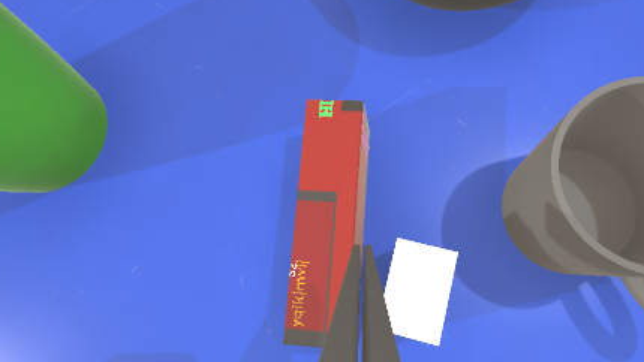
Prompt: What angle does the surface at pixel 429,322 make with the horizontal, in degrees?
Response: 0

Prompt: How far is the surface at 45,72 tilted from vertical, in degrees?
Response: 8

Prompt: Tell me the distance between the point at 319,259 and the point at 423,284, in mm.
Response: 48

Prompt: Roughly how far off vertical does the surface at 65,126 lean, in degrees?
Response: 9

